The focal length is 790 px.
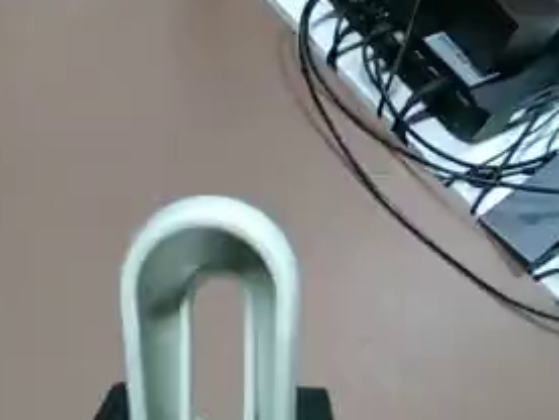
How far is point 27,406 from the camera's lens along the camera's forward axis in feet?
1.62

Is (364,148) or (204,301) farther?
(364,148)

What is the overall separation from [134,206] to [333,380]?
201 millimetres

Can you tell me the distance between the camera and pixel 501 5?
28.89 inches

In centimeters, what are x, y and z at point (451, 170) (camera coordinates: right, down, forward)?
(15.8, -3.7, 72.7)

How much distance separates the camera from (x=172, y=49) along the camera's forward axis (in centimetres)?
73.1

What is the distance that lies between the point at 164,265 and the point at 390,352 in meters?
0.49

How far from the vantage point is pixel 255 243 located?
131 millimetres

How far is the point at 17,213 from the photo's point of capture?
0.57 metres

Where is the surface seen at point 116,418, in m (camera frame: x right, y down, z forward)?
(-0.028, 0.036, 0.137)

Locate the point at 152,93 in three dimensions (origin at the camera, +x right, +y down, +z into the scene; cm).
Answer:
(-11.3, -10.3, 68.8)

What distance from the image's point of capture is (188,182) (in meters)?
0.64

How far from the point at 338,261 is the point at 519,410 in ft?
0.59

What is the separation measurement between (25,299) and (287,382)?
43.6cm

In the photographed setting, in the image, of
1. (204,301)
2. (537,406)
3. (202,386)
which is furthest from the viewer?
(537,406)

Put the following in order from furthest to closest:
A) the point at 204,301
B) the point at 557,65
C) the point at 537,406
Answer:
the point at 557,65
the point at 537,406
the point at 204,301

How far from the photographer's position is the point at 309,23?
2.682ft

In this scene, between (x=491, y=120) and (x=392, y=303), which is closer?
(x=392, y=303)

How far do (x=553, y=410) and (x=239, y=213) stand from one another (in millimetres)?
560

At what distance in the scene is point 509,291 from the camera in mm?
680

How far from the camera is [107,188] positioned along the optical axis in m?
0.61

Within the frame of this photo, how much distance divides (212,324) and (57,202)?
5.87 inches

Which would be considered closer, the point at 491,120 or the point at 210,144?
the point at 210,144
